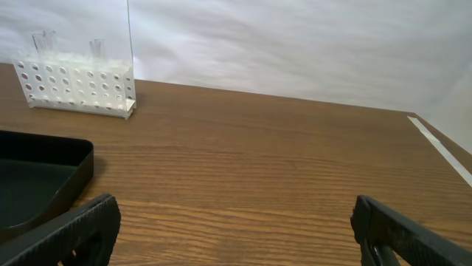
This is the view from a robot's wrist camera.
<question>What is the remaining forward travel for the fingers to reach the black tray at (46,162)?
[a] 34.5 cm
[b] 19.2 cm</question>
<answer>[b]</answer>
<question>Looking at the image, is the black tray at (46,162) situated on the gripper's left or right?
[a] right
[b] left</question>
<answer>[b]</answer>
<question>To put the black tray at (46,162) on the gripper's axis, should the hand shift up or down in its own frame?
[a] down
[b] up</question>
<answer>[a]</answer>
